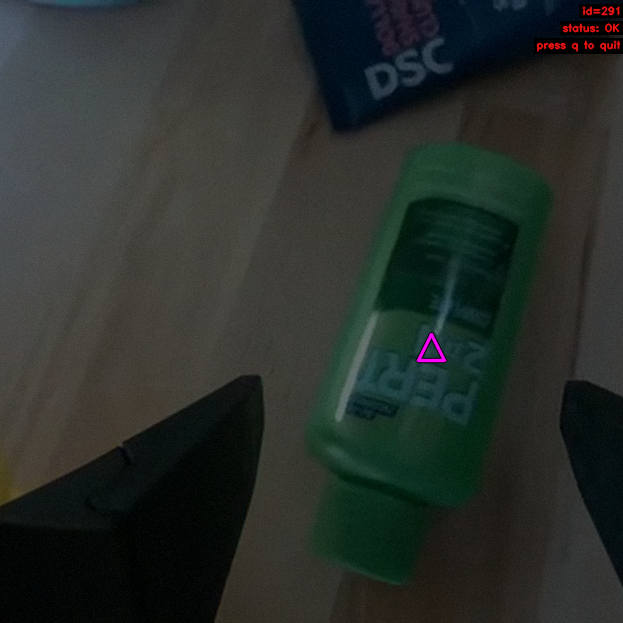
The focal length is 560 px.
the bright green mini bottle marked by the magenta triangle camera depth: 4.6 inches.
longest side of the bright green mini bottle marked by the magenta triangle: 3.8 inches.
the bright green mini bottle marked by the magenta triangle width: 1.5 inches.
